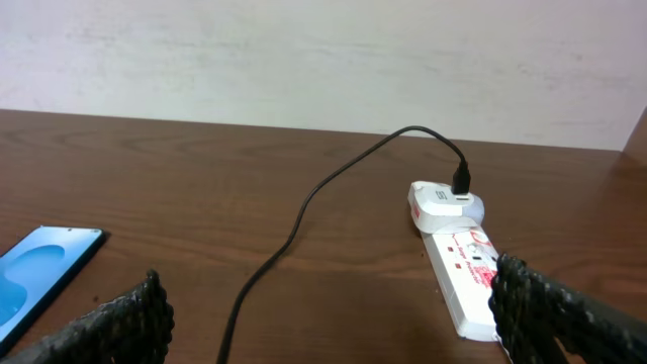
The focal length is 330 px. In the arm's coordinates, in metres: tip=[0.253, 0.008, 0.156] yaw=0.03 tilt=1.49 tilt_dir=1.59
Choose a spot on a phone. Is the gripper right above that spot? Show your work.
Phone: pixel (40, 267)
Going straight down, the gripper lands: below the picture
Offset right in the picture ≈ -0.249 m
Offset up in the picture ≈ 0.156 m
Picture right, in the arm's axes = (cos(yaw), sin(yaw)) = (cos(0.03), sin(0.03)) = (1.000, 0.030)
Picture up, in the arm's axes = (-sin(yaw), cos(yaw)) = (-0.030, 1.000)
Move = offset right × picture right + offset up × picture up = -0.249 × (1.000, 0.030) + 0.156 × (-0.030, 1.000) = (-0.254, 0.149) m
Goal = tip + move = (0.253, 0.008) + (-0.254, 0.149) = (-0.001, 0.157) m
Distance to move = √((-0.254)² + 0.149²) = 0.294 m
Lined up (within 0.02 m)? 0.294 ≥ 0.02, so no
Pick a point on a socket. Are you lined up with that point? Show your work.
Socket: pixel (460, 273)
Going straight down, the gripper lands: below the picture
Offset right in the picture ≈ 0.136 m
Offset up in the picture ≈ 0.152 m
Picture right, in the arm's axes = (cos(yaw), sin(yaw)) = (cos(0.03), sin(0.03)) = (1.000, 0.030)
Picture up, in the arm's axes = (-sin(yaw), cos(yaw)) = (-0.030, 1.000)
Move = offset right × picture right + offset up × picture up = 0.136 × (1.000, 0.030) + 0.152 × (-0.030, 1.000) = (0.131, 0.156) m
Goal = tip + move = (0.253, 0.008) + (0.131, 0.156) = (0.384, 0.164) m
Distance to move = √(0.131² + 0.156²) = 0.204 m
Lined up (within 0.02 m)? 0.204 ≥ 0.02, so no
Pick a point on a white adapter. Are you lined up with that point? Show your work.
White adapter: pixel (445, 203)
Going straight down, the gripper lands: below the picture
Offset right in the picture ≈ 0.131 m
Offset up in the picture ≈ 0.211 m
Picture right, in the arm's axes = (cos(yaw), sin(yaw)) = (cos(0.03), sin(0.03)) = (1.000, 0.030)
Picture up, in the arm's axes = (-sin(yaw), cos(yaw)) = (-0.030, 1.000)
Move = offset right × picture right + offset up × picture up = 0.131 × (1.000, 0.030) + 0.211 × (-0.030, 1.000) = (0.125, 0.215) m
Goal = tip + move = (0.253, 0.008) + (0.125, 0.215) = (0.378, 0.223) m
Distance to move = √(0.125² + 0.215²) = 0.249 m
Lined up (within 0.02 m)? 0.249 ≥ 0.02, so no
